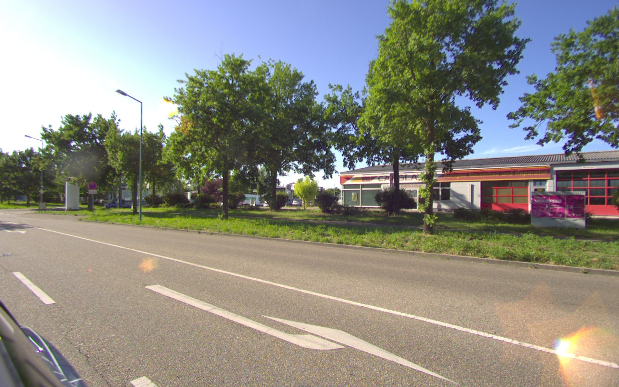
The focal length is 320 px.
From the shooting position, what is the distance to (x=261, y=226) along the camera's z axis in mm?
16594

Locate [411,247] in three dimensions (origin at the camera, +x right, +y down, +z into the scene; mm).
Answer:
(3378, 1709, 10216)

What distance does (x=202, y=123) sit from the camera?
1684 centimetres

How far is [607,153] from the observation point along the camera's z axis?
26.2 metres

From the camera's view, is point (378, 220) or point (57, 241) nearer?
point (57, 241)

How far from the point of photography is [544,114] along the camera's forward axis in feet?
52.8

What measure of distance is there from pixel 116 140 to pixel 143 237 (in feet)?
55.3

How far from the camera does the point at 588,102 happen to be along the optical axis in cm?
1391

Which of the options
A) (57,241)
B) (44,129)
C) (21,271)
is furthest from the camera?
(44,129)

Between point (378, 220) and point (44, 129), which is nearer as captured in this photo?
point (378, 220)

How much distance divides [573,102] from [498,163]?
15.5 metres

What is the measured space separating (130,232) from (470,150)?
19458 millimetres

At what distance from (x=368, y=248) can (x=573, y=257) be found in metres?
5.43

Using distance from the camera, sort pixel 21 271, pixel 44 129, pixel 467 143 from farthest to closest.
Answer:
1. pixel 44 129
2. pixel 467 143
3. pixel 21 271

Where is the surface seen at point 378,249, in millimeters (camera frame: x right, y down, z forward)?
(2420, 1826, 10627)

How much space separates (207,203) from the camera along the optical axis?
3890 centimetres

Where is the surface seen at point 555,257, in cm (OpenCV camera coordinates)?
(628, 158, 804)

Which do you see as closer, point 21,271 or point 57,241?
point 21,271

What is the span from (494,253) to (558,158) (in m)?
24.8

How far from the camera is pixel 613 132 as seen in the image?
49.0 feet

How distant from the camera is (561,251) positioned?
8.66 meters

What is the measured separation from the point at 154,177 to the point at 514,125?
3901 centimetres

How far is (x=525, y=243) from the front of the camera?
9651 mm
